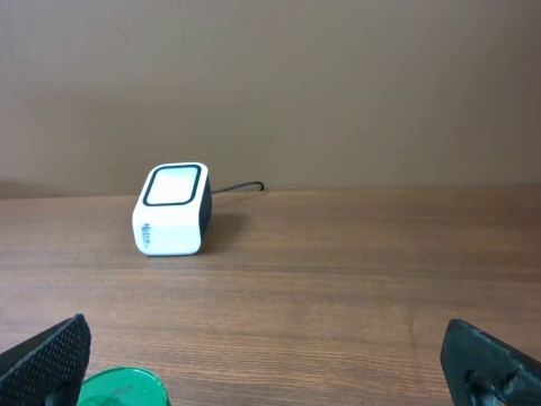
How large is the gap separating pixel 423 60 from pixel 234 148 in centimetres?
31.8

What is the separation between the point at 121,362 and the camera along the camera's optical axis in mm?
329

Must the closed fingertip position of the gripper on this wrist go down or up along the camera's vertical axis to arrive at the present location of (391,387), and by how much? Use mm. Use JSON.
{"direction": "down", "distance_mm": 109}

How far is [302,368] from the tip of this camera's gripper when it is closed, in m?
0.239

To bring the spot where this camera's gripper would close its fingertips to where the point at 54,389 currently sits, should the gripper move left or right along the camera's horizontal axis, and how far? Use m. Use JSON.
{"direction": "left", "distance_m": 0.047}

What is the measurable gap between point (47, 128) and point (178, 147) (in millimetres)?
247

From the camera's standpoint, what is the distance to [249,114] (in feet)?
1.956

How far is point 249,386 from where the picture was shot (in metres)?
0.296

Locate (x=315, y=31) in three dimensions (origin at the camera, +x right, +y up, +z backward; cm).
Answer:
(6.4, 24.9, -52.7)

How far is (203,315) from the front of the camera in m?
0.376

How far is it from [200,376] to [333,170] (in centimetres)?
40.6

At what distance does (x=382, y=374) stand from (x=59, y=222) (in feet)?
1.824

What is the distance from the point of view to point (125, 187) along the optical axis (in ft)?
2.260

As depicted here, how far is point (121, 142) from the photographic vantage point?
0.649 metres

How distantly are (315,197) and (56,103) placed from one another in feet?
1.569

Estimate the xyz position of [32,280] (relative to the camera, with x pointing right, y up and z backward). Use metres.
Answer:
(-0.305, -0.099, -0.460)

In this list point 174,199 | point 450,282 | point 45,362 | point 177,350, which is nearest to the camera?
point 45,362

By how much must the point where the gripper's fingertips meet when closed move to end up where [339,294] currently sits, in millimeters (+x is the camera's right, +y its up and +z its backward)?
(75, -62, -292)

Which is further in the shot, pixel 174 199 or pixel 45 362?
pixel 174 199

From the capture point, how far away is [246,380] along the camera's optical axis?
11.88 inches

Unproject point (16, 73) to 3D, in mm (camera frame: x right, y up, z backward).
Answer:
(-437, 222, -616)

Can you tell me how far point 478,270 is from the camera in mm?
403

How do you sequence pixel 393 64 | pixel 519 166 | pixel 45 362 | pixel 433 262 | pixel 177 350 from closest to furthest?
pixel 45 362
pixel 177 350
pixel 433 262
pixel 393 64
pixel 519 166

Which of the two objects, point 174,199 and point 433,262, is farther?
point 174,199

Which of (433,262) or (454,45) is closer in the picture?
(433,262)

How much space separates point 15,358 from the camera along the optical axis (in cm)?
6.9

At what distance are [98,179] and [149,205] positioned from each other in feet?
0.893
